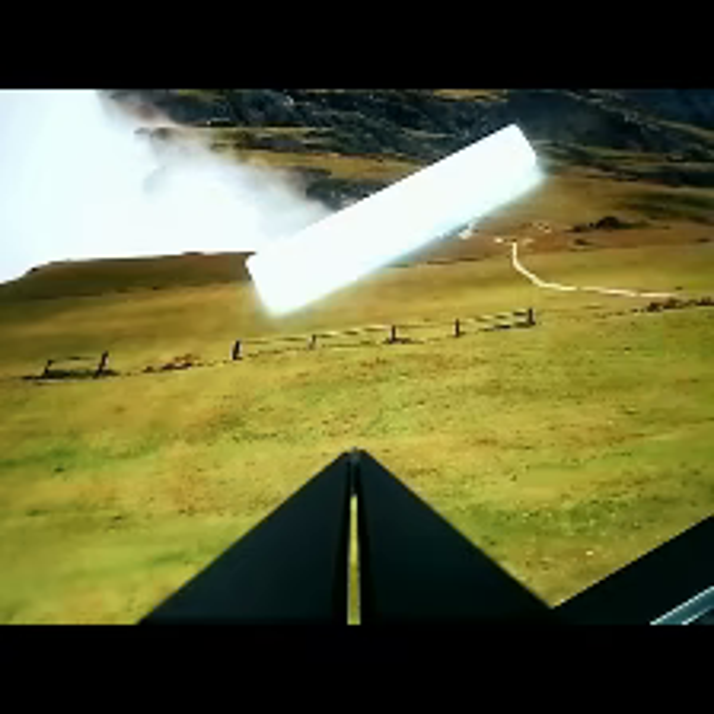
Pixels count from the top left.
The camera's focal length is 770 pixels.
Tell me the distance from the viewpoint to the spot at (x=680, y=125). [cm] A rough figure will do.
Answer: About 62 cm from the camera.
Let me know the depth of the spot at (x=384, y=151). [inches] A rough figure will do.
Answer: The camera is 24 in from the spot at (x=384, y=151).
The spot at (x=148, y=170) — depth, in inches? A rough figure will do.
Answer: About 24 in.
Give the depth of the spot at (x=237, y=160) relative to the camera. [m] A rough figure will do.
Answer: That's 0.62 m.
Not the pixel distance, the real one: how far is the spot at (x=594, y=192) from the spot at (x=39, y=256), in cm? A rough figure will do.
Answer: Estimated: 44 cm.
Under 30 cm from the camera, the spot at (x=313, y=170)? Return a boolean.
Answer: False
